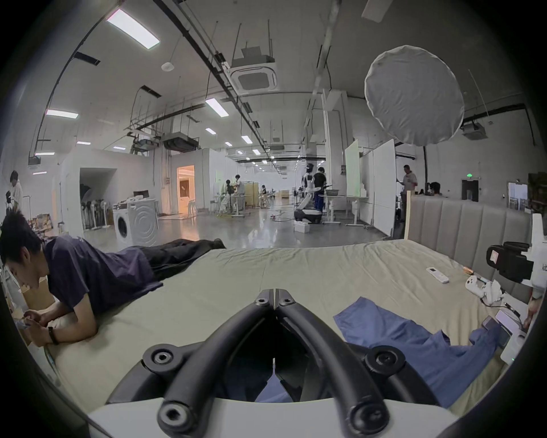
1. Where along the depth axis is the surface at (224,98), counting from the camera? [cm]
about 379cm
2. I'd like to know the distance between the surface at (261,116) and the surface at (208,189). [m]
about 4.21m
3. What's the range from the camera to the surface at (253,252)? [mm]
about 997mm
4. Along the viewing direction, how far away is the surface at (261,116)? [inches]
about 260in
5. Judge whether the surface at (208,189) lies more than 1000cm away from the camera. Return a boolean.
false
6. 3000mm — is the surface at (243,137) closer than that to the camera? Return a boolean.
false
